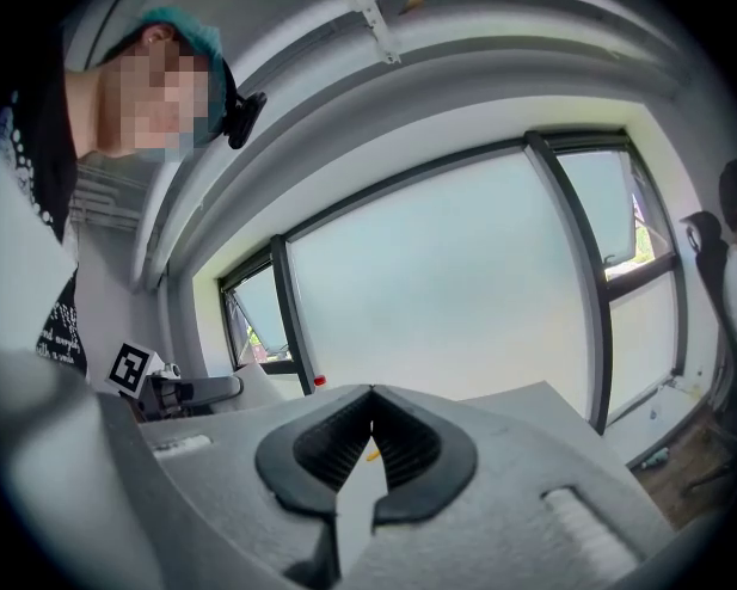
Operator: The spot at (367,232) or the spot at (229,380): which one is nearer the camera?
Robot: the spot at (229,380)
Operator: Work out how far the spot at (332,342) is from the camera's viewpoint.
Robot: 108.4 centimeters
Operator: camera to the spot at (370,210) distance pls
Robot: 98.0 centimeters
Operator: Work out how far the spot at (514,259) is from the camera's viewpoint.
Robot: 70.4 centimeters
